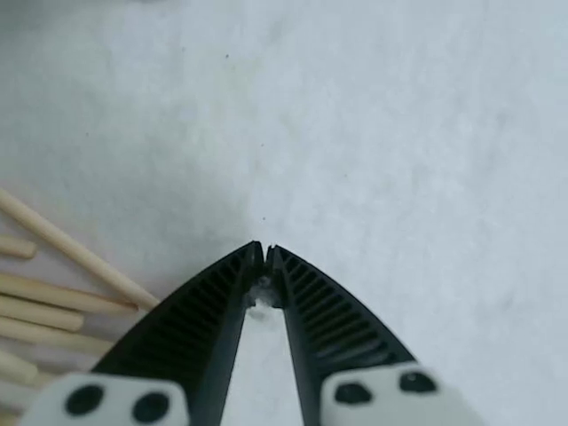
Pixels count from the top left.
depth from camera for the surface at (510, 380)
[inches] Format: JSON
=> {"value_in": 7.7}
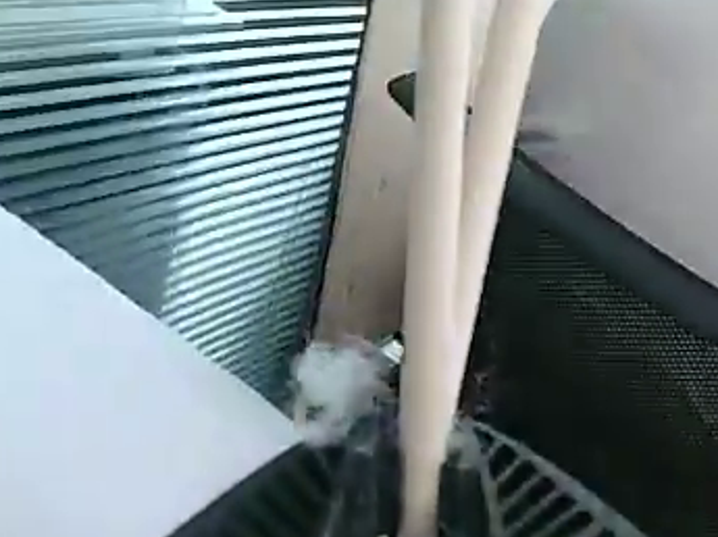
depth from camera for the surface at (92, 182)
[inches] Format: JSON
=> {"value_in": 41.6}
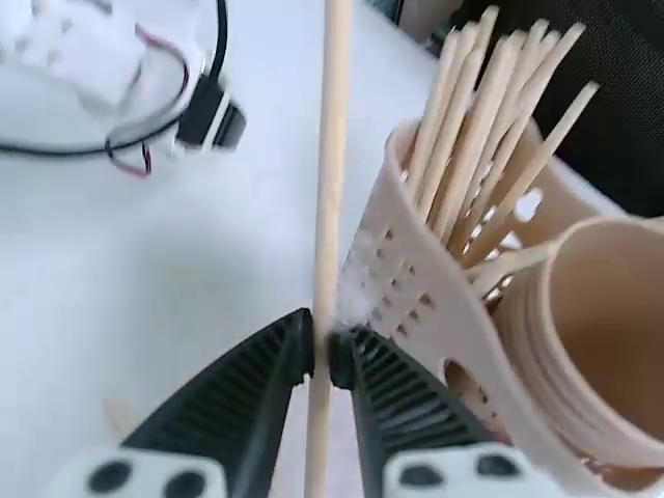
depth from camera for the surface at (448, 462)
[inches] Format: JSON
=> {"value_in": 3.0}
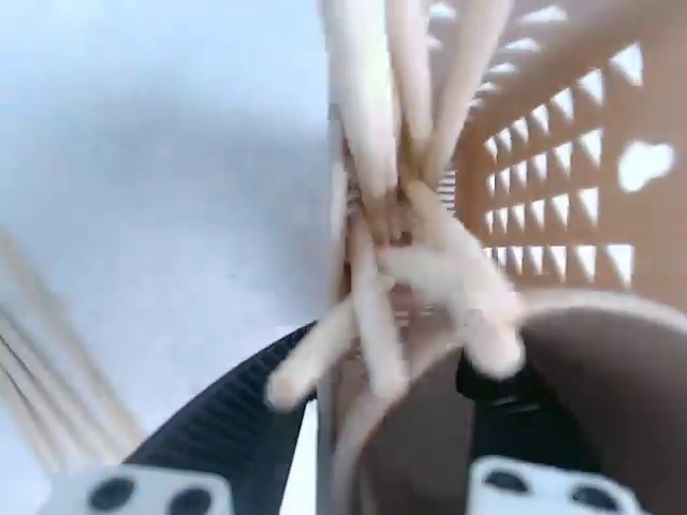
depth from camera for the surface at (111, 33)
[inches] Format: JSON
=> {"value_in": 10.3}
